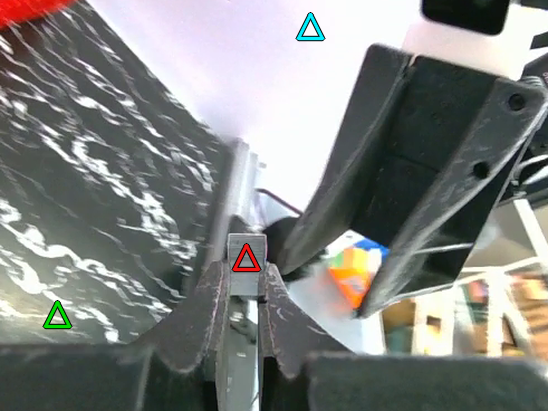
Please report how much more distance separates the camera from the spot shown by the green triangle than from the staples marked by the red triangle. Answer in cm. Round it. about 26 cm
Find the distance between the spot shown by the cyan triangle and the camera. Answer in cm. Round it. about 72 cm
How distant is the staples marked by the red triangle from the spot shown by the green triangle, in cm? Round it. about 34 cm
